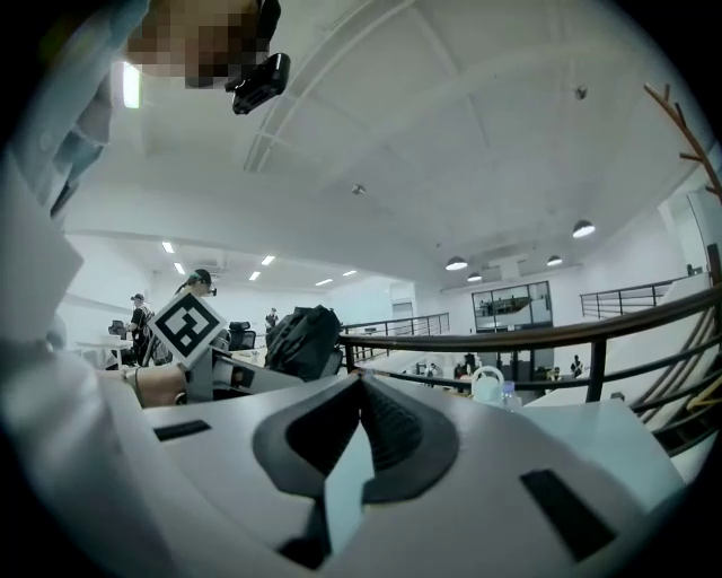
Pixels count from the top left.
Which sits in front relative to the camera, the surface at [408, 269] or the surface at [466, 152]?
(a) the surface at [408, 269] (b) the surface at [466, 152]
(b)
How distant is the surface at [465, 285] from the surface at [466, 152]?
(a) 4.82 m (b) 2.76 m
(a)
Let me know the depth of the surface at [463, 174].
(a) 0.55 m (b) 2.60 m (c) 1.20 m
(b)
